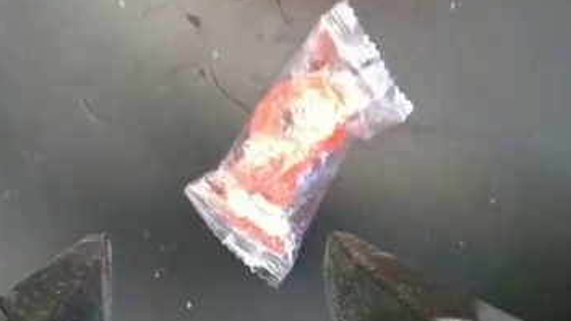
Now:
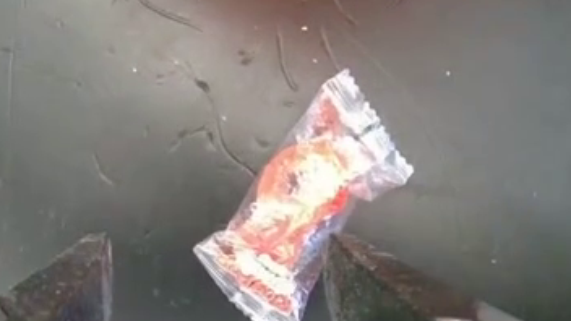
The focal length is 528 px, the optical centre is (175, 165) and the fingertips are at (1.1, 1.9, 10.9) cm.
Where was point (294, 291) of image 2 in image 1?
[288, 231]
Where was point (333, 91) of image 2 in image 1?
[331, 23]
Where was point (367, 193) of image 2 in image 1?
[364, 131]
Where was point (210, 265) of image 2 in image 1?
[201, 206]
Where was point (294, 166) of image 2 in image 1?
[289, 102]
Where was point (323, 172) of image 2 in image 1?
[319, 108]
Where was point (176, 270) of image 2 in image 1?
[167, 212]
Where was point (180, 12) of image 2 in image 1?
out of view
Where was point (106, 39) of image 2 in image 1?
out of view
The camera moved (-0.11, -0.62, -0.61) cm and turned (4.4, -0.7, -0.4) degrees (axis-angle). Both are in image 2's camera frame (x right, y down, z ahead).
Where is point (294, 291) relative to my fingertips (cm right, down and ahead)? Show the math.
Match in image 1: (288, 231)
Lens distortion: small
Without the rotation = (288, 231) rotated by (-4.4, 0.7, 0.4) degrees = (296, 274)
Shift in y = 274 - 291 = -17 px
Pixels from centre = 274 - 165 = 109 px
Depth = (focal length * move down - pixels from centre * move ahead) / shift = (528 * (-0.62) - 109 * (-0.61)) / (-17) = (-327.36 - (-66.49)) / (-17) = -260.87 / (-17) = 15.3 cm
Right of the camera = (x - centre x) * depth / focal length = (294 - 175) * 15.3 / 528 = 3.4 cm
Down from the camera = (y - centre y) * depth / focal length = (291 - 165) * 15.3 / 528 = 3.7 cm
Offset = (right, down, depth) - fingertips = (3.4, 3.7, 15.3) - (1.1, 1.9, 10.9) = (2.3, 1.8, 4.4) cm
Is that point where the fingertips would close? no
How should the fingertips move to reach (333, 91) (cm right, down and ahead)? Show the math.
Match in image 1: (331, 23)
Lens distortion: small
Without the rotation = (331, 23) rotated by (-4.4, 0.7, 0.4) degrees = (336, 66)
Shift in y = 66 - 91 = -25 px
Pixels from centre = 66 - 165 = -99 px
Depth = (focal length * move down - pixels from centre * move ahead) / shift = (528 * (-0.62) - (-99) * (-0.61)) / (-25) = (-327.36 - 60.39) / (-25) = -387.75 / (-25) = 15.5 cm
Right of the camera = (x - centre x) * depth / focal length = (333 - 175) * 15.5 / 528 = 4.6 cm
Down from the camera = (y - centre y) * depth / focal length = (91 - 165) * 15.5 / 528 = -2.2 cm
Offset = (right, down, depth) - fingertips = (4.6, -2.2, 15.5) - (1.1, 1.9, 10.9) = (3.5, -4.1, 4.6) cm
Is that point where the fingertips would close? no
